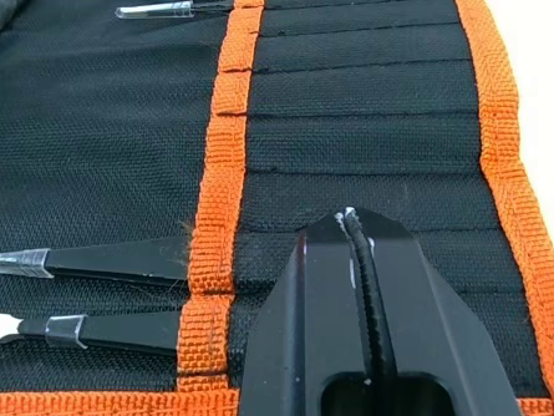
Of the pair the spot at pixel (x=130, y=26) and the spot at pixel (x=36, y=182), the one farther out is the spot at pixel (x=130, y=26).
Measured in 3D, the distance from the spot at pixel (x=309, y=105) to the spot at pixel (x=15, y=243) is 7.8 cm.
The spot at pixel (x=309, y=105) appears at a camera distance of 12.2 cm.
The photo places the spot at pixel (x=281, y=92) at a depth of 12.6 cm.
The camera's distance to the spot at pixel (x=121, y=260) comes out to 10.9 cm.
